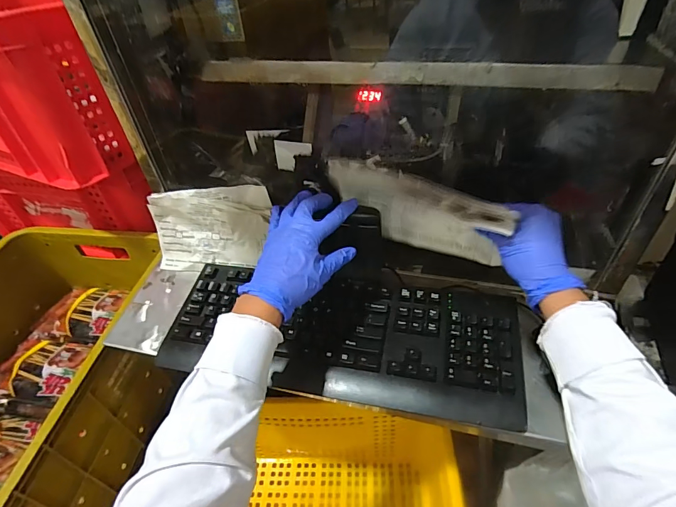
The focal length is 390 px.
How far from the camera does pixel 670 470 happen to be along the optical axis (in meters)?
0.272

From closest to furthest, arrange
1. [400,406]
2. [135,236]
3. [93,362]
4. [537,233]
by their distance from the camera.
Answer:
[537,233], [400,406], [93,362], [135,236]

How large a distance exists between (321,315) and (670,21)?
0.526m

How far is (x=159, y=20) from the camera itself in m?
0.547

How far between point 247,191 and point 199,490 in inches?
14.89

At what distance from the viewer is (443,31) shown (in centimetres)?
76.4

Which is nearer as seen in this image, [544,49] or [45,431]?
[45,431]

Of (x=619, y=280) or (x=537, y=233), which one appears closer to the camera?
(x=537, y=233)

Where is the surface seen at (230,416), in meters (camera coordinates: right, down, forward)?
(-0.089, 0.136, 0.321)

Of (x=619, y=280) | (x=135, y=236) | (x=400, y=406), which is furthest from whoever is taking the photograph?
(x=135, y=236)

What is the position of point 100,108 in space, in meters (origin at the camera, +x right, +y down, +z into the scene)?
(-0.394, -0.240, 0.639)

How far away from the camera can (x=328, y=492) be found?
85.9 cm

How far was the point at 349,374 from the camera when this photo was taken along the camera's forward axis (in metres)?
0.459

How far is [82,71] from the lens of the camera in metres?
0.601

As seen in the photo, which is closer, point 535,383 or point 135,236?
point 535,383

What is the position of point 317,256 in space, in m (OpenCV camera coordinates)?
(-0.021, 0.003, 0.409)

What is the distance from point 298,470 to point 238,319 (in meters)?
0.689

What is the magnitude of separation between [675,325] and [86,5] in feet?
2.529

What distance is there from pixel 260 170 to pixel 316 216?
5.48 inches

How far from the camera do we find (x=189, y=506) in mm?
273

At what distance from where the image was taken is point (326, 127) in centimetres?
79.6

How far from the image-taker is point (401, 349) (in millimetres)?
468

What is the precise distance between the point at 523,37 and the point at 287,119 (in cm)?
55.9
